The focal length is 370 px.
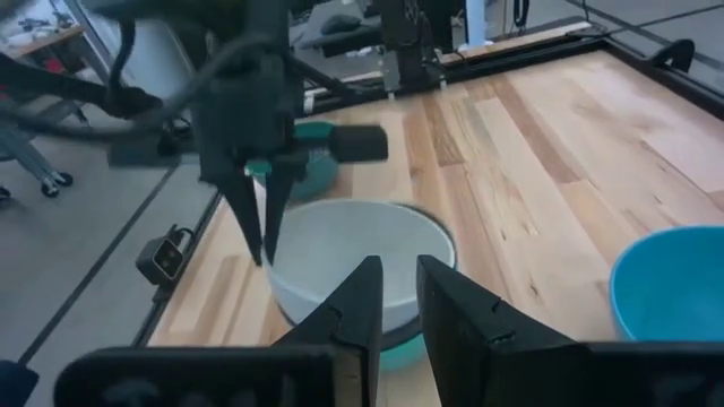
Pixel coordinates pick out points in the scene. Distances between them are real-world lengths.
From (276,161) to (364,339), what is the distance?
0.213 meters

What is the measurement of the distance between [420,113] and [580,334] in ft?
1.570

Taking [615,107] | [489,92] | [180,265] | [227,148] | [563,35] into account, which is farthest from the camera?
[563,35]

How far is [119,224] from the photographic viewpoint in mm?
2368

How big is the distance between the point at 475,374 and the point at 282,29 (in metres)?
0.255

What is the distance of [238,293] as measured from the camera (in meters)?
0.442

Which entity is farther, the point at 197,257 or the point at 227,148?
the point at 197,257

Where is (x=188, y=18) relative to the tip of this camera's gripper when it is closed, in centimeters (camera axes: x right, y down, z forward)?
(-10.8, -12.2, 9.3)

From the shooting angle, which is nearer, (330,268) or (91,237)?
(330,268)

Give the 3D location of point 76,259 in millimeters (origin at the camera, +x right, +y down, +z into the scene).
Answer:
(-1702, 322, 2154)

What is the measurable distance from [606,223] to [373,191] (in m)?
0.287

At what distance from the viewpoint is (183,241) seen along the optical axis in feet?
1.741

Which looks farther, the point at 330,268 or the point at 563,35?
the point at 563,35

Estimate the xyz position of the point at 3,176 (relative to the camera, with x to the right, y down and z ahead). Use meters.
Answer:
(-3.416, -0.268, 3.460)

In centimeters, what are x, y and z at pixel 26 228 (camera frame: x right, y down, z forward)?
(-241.2, 17.1, 260.2)

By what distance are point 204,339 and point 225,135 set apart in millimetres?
270

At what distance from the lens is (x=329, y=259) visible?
331 millimetres

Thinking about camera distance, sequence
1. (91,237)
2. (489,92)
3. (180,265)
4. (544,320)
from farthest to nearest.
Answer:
(91,237)
(489,92)
(180,265)
(544,320)

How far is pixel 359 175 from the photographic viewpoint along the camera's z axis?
1.886 ft

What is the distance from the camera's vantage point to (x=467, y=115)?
63.8 centimetres

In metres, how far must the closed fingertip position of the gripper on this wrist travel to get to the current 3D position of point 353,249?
0.232

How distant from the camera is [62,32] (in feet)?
8.228

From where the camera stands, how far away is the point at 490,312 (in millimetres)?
70

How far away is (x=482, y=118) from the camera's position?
61.8cm

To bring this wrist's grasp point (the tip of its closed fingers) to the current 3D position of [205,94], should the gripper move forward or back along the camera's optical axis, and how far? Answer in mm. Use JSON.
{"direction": "forward", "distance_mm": 109}

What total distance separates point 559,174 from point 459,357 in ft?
1.512

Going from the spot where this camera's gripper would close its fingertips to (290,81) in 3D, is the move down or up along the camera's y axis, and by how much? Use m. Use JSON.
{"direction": "up", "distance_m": 0.105}
